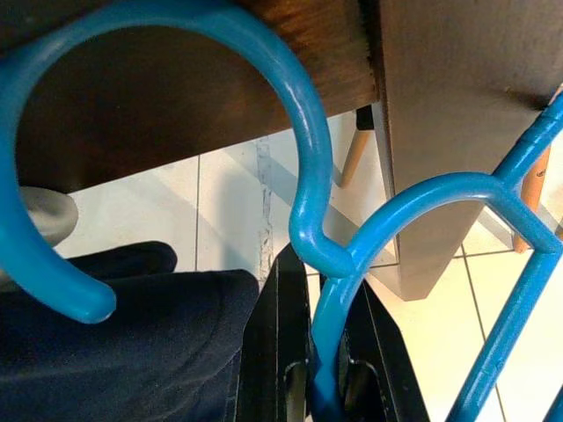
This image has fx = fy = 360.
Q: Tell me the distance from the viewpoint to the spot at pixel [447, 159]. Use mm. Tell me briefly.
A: Roughly 130 mm from the viewpoint.
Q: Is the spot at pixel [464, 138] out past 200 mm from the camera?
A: No.
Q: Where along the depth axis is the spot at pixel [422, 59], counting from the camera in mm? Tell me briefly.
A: Its depth is about 80 mm.
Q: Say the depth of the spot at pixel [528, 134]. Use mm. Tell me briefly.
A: It's about 94 mm away.
